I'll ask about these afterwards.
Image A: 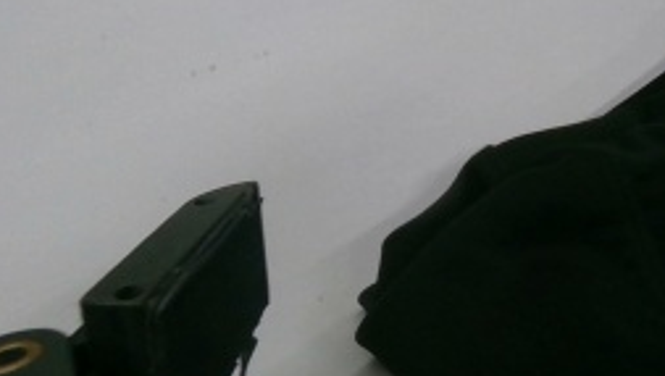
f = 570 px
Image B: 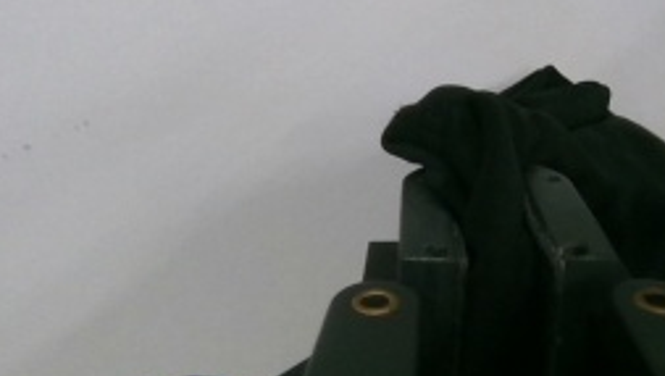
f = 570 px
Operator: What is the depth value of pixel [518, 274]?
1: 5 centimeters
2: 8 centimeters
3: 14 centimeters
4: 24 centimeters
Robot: 2
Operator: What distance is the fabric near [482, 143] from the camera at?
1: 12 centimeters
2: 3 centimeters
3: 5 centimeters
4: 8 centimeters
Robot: 1
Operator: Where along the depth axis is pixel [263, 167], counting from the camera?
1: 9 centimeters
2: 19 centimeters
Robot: 2
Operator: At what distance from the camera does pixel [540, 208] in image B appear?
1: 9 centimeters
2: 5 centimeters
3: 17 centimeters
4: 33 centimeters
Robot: 1
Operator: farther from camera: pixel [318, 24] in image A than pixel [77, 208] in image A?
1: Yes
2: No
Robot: 1
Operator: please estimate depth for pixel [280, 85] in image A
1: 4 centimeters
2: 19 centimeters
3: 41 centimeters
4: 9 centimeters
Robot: 2
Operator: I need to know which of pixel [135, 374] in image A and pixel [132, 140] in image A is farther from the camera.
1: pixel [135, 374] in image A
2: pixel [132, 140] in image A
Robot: 2
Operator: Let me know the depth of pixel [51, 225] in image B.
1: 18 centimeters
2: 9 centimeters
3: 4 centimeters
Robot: 1
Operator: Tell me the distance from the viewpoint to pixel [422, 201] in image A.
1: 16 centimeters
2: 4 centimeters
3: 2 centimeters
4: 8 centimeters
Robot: 1
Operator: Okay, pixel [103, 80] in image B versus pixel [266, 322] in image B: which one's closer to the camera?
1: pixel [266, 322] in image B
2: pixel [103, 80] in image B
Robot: 1
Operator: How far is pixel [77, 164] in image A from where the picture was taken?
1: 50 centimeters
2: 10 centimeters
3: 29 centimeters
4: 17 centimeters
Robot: 4
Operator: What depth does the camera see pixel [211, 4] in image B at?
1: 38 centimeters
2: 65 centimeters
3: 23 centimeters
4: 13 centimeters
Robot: 3
